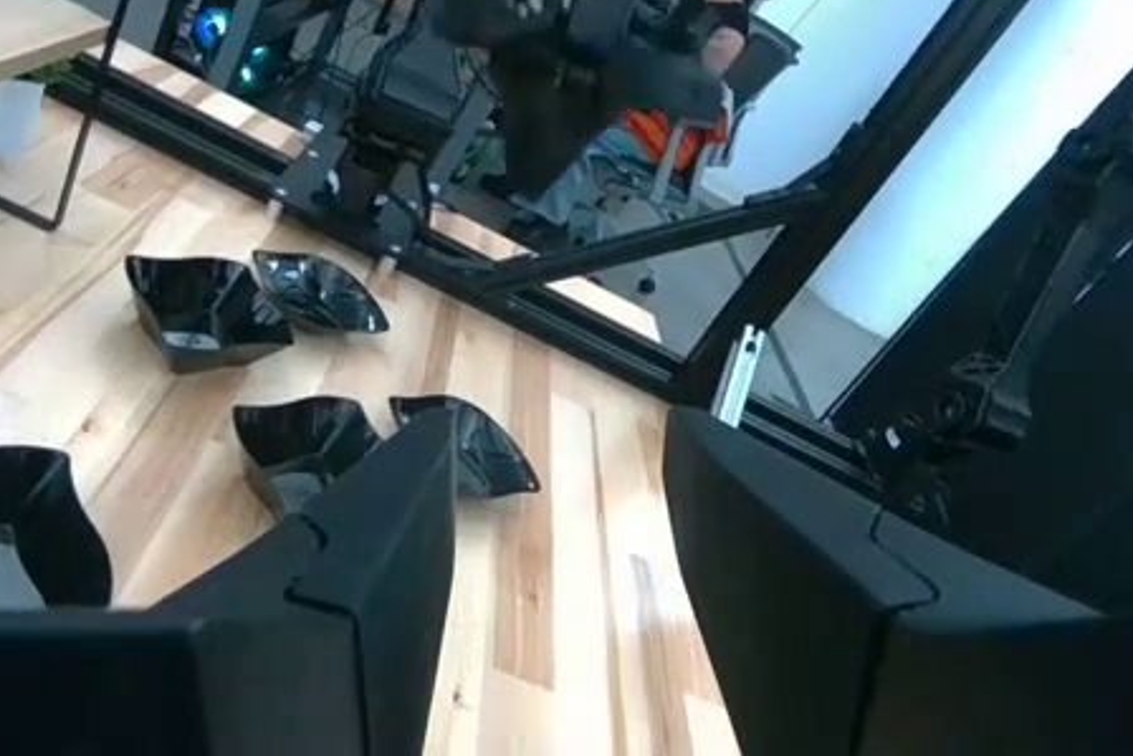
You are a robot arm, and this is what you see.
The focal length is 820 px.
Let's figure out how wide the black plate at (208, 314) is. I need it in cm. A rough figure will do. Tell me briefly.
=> Close to 8cm.
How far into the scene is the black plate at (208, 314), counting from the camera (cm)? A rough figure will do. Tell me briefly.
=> It's 53cm away.
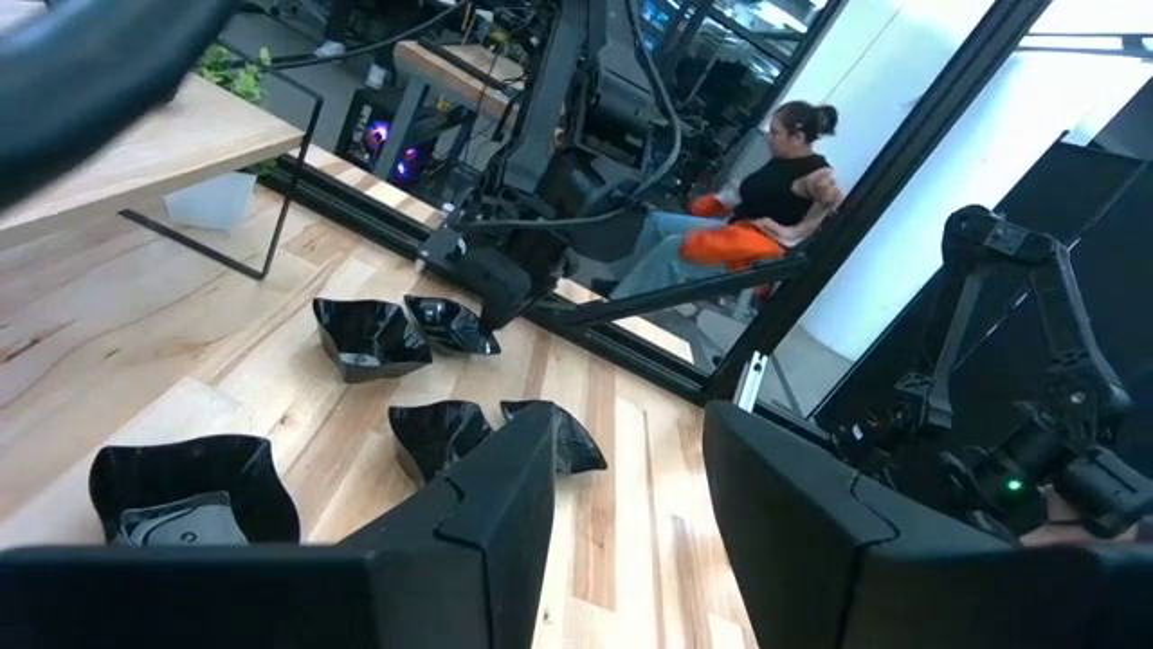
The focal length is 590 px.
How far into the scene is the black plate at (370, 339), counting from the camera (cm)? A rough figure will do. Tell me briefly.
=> It's 53cm away.
